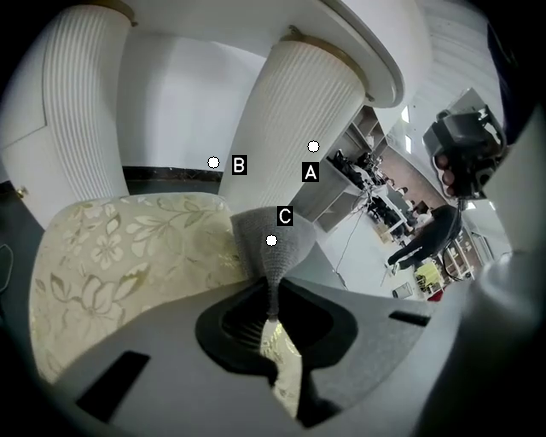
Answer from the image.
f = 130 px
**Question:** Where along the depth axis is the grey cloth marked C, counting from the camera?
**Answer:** 10.7 centimetres

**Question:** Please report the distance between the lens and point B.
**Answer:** 67.8 centimetres

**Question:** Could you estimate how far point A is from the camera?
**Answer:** 30.1 centimetres

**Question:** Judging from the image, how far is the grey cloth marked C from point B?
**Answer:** 74.5 centimetres

